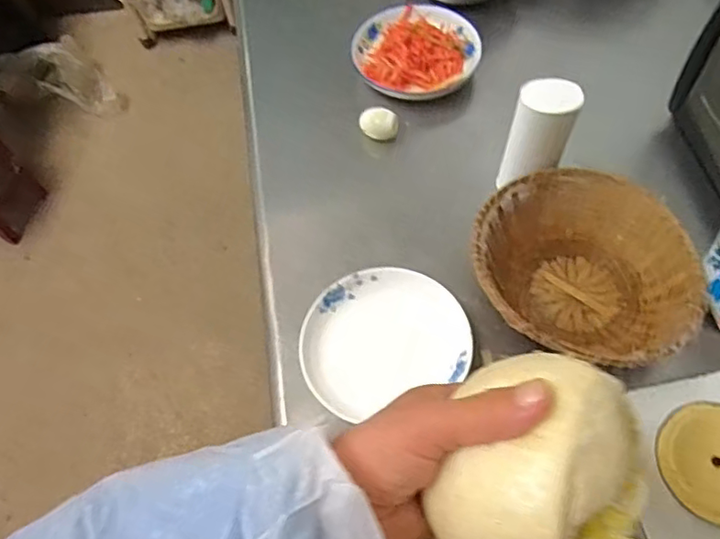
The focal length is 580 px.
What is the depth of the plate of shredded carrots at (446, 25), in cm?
86.4
